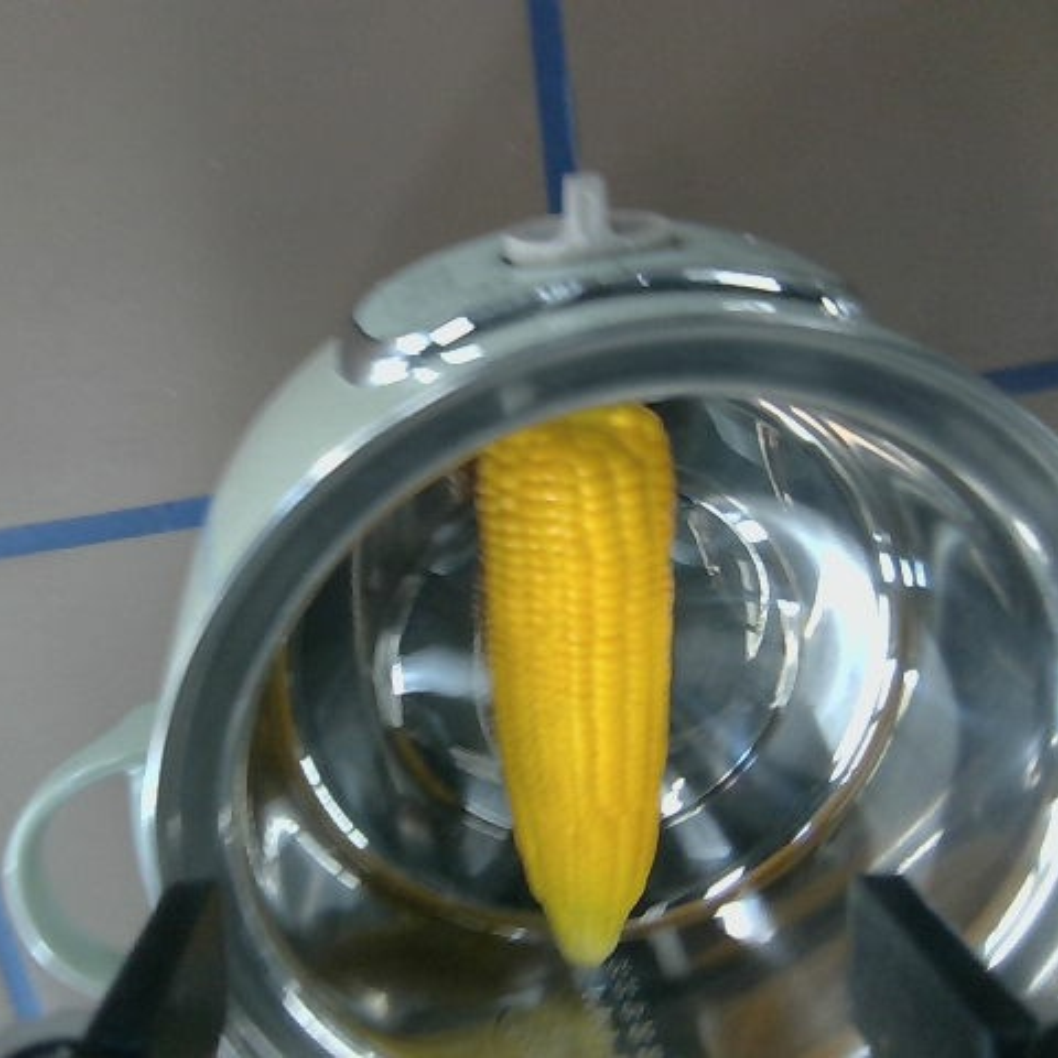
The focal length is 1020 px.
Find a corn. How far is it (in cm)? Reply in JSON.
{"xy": [576, 494], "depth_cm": 23.9}
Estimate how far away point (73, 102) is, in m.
0.292
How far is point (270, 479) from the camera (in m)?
0.203
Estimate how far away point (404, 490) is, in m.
0.200
